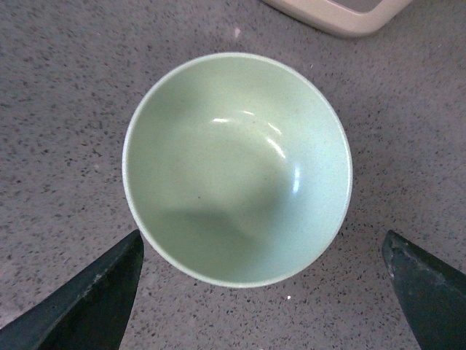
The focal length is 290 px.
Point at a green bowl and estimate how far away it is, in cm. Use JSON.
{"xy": [238, 170], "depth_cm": 20.5}
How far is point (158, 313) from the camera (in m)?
0.20
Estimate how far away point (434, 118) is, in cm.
27.7
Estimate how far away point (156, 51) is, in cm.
22.3
